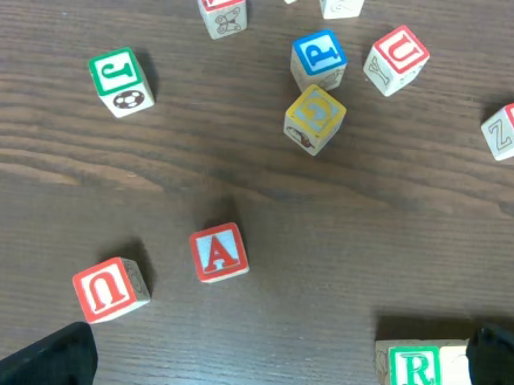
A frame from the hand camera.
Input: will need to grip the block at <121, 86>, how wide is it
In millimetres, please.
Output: Maybe 32 millimetres.
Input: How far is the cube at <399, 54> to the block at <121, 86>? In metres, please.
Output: It comes to 0.190 metres.
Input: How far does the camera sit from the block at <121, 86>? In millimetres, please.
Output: About 251 millimetres from the camera.
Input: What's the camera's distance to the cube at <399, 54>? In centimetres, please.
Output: Roughly 26.2 centimetres.
